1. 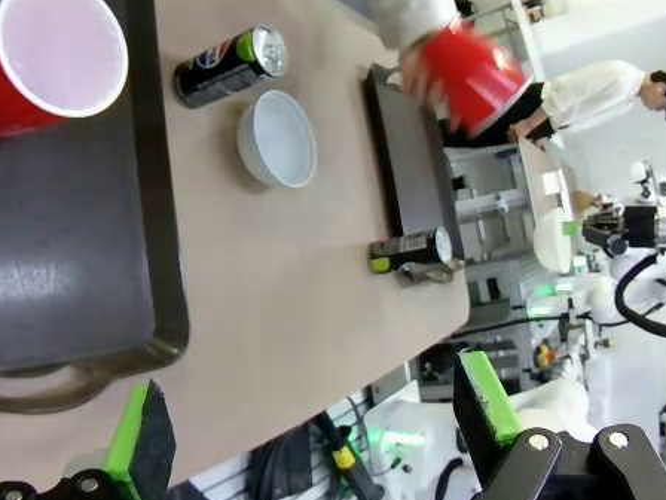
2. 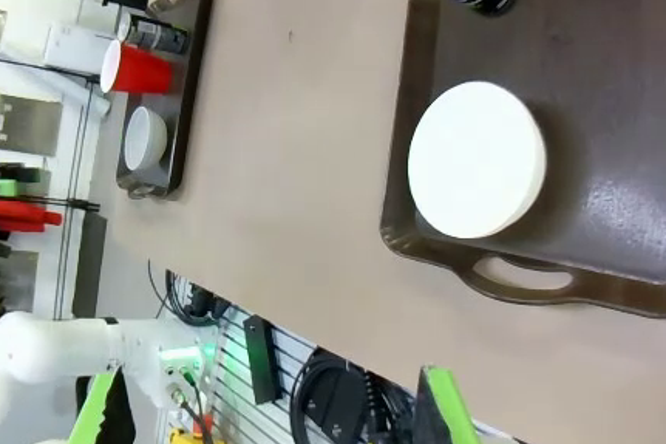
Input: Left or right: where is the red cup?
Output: left
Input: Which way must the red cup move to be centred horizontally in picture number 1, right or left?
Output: right
